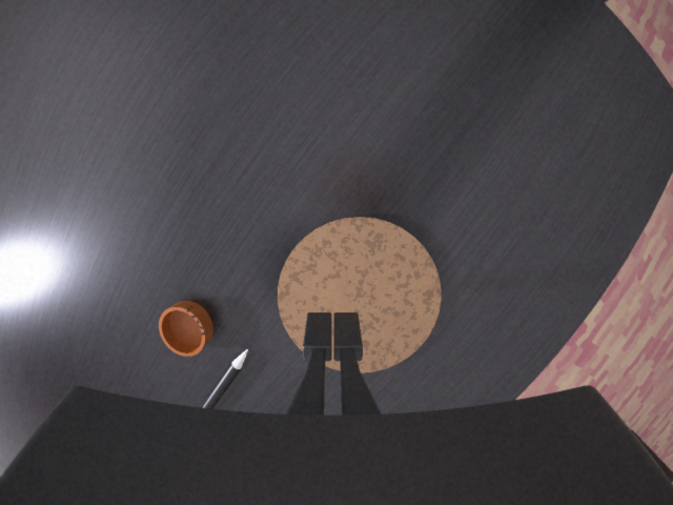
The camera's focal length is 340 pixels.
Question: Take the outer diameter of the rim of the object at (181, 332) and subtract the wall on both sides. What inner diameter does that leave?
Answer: 2.7 cm

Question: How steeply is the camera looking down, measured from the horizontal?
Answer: 79°

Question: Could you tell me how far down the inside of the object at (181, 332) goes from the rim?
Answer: 1.0 cm

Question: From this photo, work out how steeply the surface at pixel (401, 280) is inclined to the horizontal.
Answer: 0°

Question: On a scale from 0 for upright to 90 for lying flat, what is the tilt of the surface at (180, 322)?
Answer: 90°

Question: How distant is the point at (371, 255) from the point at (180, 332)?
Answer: 12.3 cm

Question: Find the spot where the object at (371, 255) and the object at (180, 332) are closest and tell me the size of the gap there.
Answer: 4.3 cm

